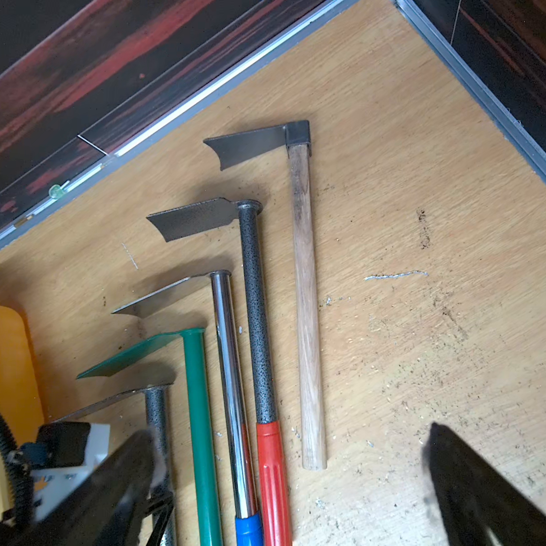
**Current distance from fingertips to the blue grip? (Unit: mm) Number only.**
280

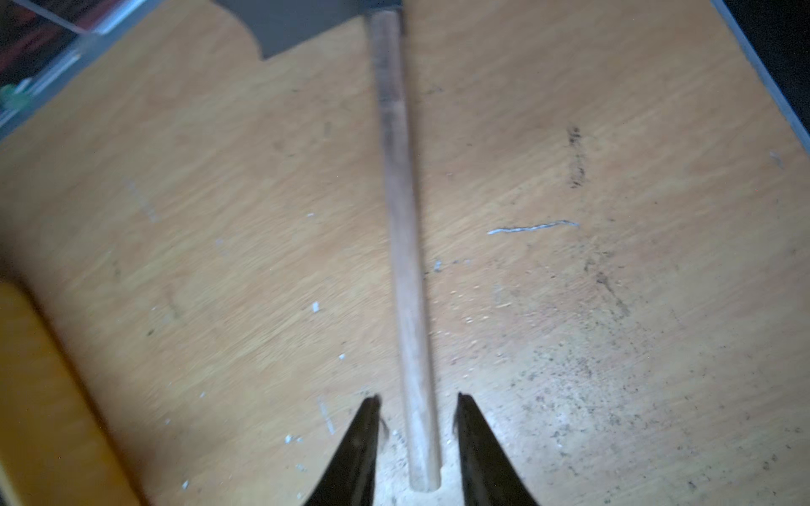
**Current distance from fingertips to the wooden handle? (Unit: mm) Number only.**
231

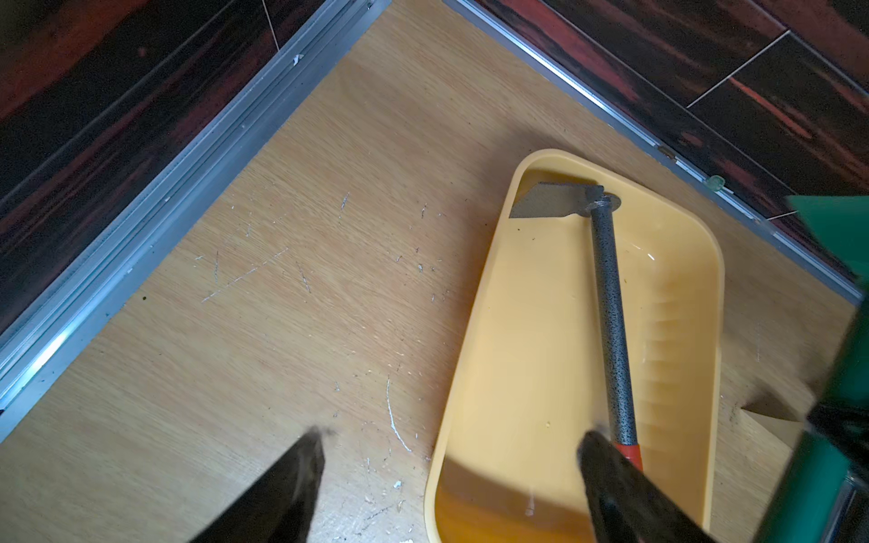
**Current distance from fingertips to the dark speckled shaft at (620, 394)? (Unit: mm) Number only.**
259

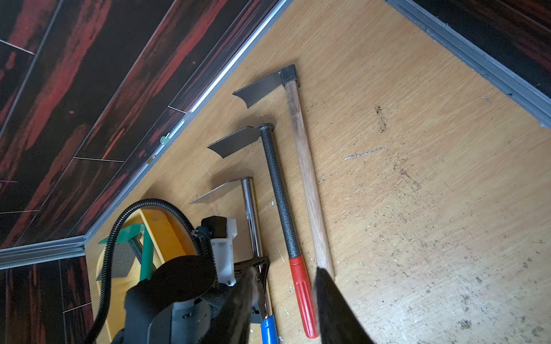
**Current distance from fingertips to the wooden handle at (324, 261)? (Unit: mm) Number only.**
242

